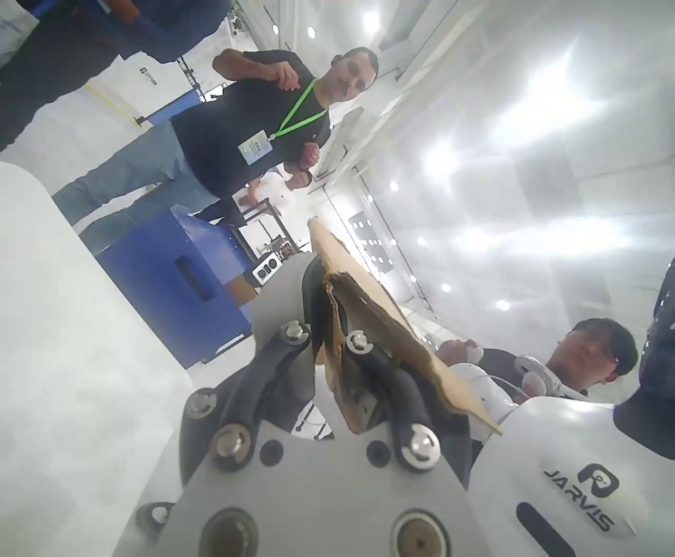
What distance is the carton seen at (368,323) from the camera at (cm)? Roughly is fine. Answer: 10 cm or so.
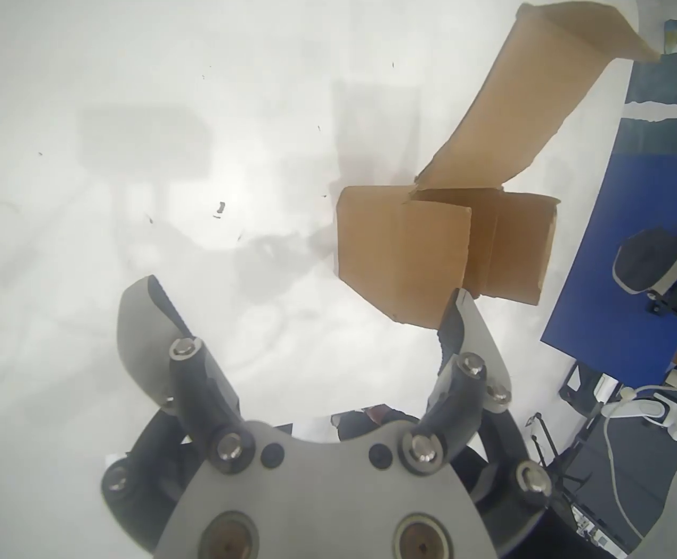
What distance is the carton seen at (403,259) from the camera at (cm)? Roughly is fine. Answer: 14 cm or so.
